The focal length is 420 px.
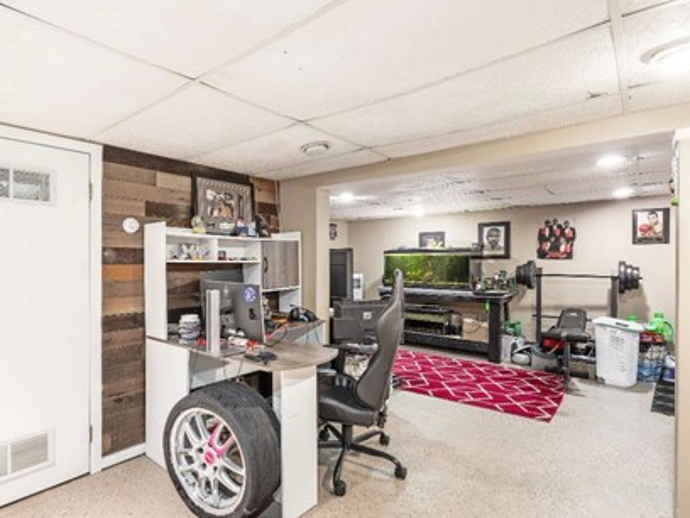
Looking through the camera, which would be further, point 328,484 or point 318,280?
point 318,280

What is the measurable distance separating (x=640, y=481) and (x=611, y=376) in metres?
2.44

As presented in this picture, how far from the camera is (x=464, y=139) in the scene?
2981mm

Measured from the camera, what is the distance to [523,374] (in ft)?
17.8

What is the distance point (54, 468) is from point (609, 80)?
12.4 ft

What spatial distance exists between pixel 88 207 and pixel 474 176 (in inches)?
133

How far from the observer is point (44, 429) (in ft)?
8.02

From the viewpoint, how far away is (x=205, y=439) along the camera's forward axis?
2340 mm

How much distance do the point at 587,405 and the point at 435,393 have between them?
1.44 metres

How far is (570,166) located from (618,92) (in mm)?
1701

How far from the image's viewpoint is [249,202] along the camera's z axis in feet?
12.6

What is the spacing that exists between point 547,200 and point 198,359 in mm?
5225

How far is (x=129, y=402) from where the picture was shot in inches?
115

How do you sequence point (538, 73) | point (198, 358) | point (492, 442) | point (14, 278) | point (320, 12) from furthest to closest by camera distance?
point (492, 442), point (198, 358), point (14, 278), point (538, 73), point (320, 12)

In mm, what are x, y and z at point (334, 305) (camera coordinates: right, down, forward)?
(-152, 498, 4414)

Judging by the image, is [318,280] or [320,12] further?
[318,280]

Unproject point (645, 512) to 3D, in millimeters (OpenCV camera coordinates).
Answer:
(1694, 1458, 2559)

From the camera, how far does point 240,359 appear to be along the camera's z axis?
2.39 m

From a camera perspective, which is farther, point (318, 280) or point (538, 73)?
point (318, 280)

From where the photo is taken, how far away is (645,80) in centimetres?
209

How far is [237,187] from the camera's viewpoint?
12.3 ft

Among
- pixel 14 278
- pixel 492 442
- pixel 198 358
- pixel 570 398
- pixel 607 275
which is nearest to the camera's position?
pixel 14 278

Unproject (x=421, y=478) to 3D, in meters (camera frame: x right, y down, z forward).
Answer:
(0.49, 1.47, 2.82)
